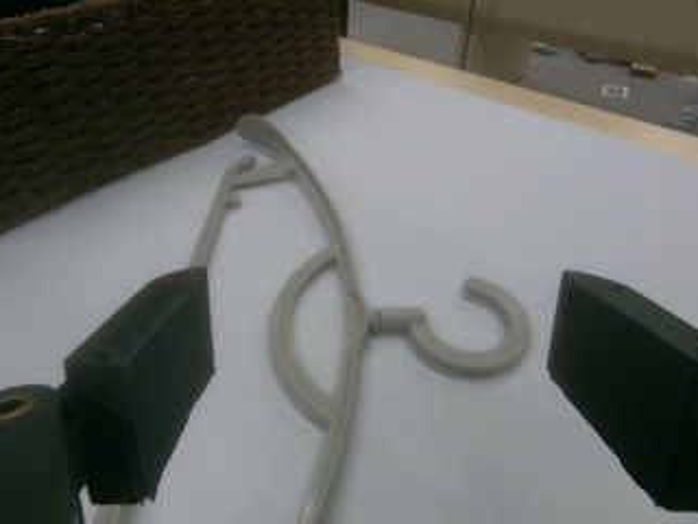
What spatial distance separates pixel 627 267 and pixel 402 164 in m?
0.173

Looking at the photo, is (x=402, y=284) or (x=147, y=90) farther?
(x=147, y=90)

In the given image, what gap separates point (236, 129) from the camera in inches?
16.16

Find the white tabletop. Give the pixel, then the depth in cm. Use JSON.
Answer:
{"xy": [550, 186], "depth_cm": 35.5}

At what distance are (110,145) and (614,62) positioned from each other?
243.4 cm

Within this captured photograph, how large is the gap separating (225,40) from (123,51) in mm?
87

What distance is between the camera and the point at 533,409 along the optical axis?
220 millimetres

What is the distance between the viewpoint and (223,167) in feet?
1.237

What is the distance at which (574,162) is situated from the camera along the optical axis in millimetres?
380

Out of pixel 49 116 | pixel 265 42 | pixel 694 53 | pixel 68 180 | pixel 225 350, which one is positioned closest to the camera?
pixel 225 350

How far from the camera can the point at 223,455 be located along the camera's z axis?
0.667 feet

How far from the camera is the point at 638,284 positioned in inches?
11.01

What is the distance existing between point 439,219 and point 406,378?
0.131m

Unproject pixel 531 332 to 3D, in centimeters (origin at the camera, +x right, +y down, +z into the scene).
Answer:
(9.3, 3.6, 24.5)

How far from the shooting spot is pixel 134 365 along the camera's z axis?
2.62 inches

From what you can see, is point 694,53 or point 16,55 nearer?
point 16,55

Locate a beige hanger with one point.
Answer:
(345, 304)

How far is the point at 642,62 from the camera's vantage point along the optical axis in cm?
139.6

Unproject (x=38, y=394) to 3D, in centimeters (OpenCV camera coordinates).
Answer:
(-4.3, 1.8, 6.4)
